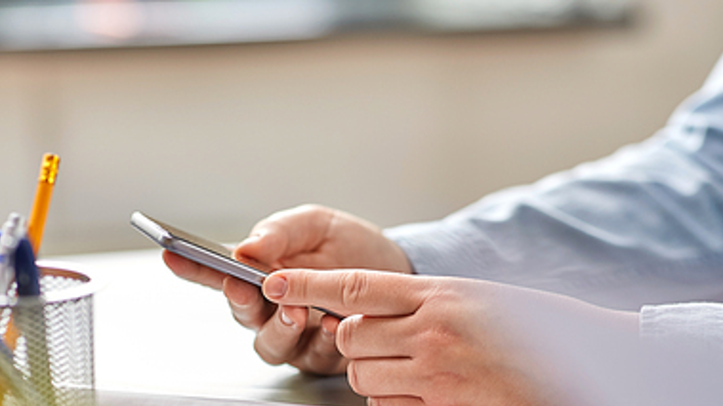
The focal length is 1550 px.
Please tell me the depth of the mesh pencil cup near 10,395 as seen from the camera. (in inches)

24.9 inches

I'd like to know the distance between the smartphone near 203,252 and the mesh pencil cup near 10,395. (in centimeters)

17.6 centimeters

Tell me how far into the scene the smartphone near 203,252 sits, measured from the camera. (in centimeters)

78.1 centimeters

